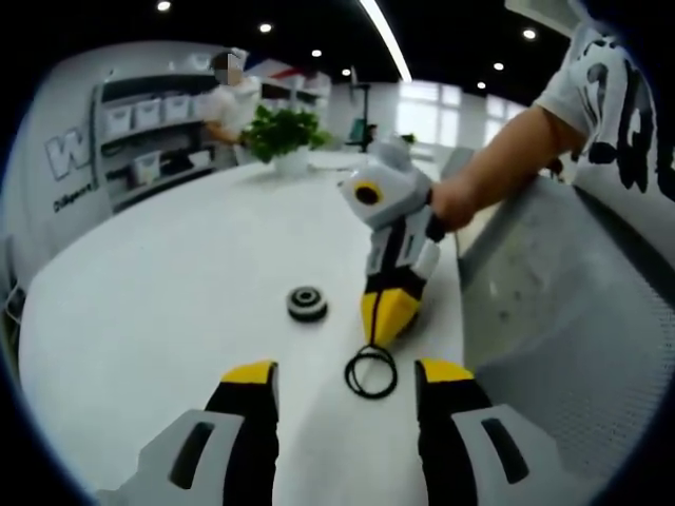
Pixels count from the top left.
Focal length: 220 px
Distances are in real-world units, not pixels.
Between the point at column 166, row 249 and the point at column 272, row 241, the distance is 23.0 centimeters.
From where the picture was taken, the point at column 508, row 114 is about 298.4 centimeters away.
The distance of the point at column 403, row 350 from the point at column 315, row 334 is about 8.5 centimeters.
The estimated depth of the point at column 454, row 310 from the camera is 23.9 centimeters.
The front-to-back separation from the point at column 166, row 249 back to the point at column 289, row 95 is 242.1 centimeters.
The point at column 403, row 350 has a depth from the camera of 19.4 centimeters.
